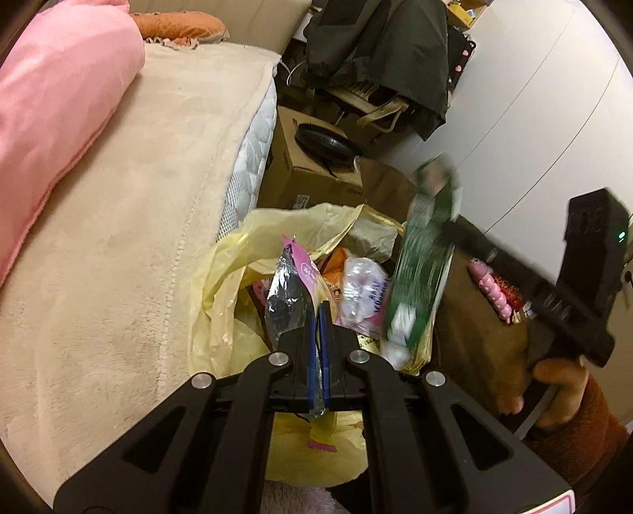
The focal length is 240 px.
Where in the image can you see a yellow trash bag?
(226, 277)

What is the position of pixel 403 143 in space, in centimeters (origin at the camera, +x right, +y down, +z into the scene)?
(61.2, -74.2, 144.8)

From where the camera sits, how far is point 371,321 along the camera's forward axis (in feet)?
0.638

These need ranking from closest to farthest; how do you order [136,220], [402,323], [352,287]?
[136,220], [402,323], [352,287]

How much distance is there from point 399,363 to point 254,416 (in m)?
0.161

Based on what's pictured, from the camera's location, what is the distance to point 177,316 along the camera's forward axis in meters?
0.117

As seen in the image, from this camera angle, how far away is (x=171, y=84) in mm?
275

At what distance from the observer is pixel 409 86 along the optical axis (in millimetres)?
727

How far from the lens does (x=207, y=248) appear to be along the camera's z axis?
153mm

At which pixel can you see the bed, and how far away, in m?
(119,237), 0.122 m

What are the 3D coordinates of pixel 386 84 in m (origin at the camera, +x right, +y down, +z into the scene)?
(0.272, -0.624, 0.709)

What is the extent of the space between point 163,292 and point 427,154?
1475 mm

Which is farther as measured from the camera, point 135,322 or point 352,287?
point 352,287

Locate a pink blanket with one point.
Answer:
(59, 119)

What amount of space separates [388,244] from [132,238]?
0.814 ft

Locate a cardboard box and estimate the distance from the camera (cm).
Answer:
(313, 174), 67.3 cm

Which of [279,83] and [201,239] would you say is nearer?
[201,239]

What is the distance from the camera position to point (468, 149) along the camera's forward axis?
95.4 centimetres

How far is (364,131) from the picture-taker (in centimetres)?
115.6

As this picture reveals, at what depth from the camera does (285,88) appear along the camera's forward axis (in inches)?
45.82

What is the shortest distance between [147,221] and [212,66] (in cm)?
48.8
